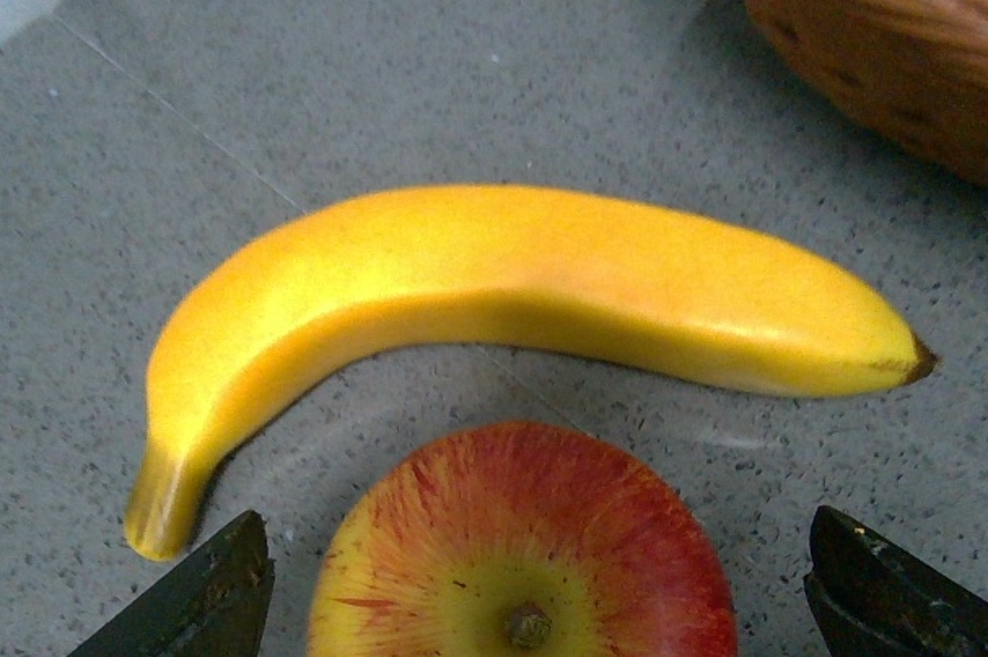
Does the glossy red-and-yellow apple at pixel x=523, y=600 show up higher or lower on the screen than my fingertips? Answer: In the 2D image, the glossy red-and-yellow apple at pixel x=523, y=600 appears lower than the fingertips.
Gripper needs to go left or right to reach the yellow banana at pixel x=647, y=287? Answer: Looks like right.
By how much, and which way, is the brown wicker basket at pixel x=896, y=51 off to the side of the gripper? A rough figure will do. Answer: 9 cm right or so.
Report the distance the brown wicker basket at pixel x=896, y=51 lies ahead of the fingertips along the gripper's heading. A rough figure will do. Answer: Something like 8 cm.
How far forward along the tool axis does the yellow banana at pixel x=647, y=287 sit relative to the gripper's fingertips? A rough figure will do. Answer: 6 cm forward.
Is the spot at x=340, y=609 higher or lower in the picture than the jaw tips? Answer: The spot at x=340, y=609 is lower in the picture.
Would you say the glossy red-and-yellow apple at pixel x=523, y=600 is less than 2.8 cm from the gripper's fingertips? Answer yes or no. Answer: Yes
